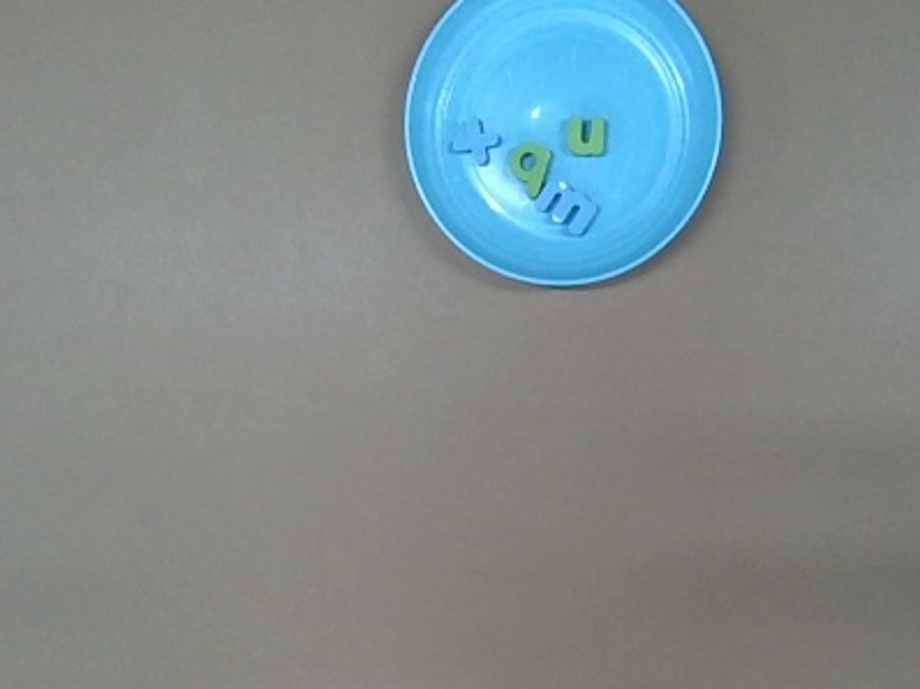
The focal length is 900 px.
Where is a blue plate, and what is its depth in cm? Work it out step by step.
Location: (648, 47)
Edges: (405, 122), (722, 122)
Size in the image = 722 - 405 = 317 px
Physical size ~ 20.0 cm
Depth = focal length * physical size / size in the image = 900 * 20.0 / 317 = 56.8 cm
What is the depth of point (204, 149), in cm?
60.1
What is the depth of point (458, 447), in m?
0.624
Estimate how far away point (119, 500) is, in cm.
64.4
